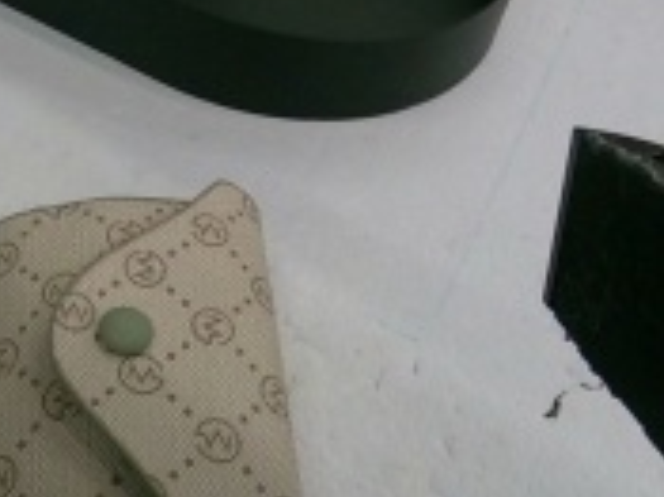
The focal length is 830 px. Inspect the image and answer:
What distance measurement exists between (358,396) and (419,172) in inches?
2.97

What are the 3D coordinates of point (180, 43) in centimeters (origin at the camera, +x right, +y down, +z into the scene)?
(-4.3, -5.7, 22.6)

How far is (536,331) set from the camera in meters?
0.214

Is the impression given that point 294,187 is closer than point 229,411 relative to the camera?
No

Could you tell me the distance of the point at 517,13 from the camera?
30.0cm

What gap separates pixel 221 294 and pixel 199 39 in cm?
9.0

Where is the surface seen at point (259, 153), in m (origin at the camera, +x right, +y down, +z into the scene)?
(-0.021, -0.027, 0.231)

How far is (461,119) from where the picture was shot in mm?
258

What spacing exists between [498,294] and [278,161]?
6.8 cm

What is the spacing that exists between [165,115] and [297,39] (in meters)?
0.044

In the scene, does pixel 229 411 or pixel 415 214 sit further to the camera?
pixel 415 214

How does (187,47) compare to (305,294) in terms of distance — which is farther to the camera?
(187,47)

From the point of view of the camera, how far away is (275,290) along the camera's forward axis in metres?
0.203

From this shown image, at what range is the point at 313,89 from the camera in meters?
0.233

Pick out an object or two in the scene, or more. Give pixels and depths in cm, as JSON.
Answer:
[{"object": "beige patterned pouch", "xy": [153, 472], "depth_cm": 13.4}]

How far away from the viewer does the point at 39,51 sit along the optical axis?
0.237 meters

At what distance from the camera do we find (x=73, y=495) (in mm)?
135

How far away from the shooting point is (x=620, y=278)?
0.103 meters
